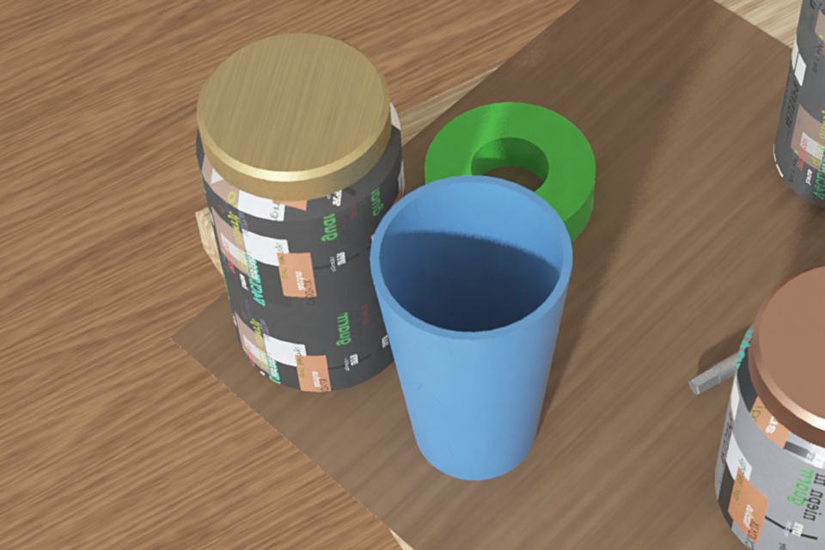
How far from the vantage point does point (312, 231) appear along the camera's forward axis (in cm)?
59.7

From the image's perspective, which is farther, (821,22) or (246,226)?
(821,22)

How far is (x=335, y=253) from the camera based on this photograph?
0.610 metres

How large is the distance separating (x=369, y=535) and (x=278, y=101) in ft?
3.359

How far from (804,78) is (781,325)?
5.58 inches

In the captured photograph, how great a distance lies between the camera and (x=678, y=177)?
741 millimetres

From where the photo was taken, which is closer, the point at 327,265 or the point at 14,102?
the point at 327,265

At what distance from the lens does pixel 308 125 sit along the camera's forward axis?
589 mm

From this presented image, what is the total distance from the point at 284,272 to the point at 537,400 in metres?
0.101

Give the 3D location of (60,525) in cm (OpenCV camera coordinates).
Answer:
(-31.7, 22.6, 159.6)

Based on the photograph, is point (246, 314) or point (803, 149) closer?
point (246, 314)

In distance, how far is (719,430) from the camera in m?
0.671

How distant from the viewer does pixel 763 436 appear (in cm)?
57.8

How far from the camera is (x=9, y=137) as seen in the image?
1861mm

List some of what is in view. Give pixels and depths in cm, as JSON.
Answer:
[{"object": "jar", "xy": [302, 204], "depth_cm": 59.1}]

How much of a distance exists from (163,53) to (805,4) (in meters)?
1.332

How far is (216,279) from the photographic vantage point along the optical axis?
1744mm

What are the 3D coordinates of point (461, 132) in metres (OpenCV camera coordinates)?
(0.020, -0.059, 0.736)
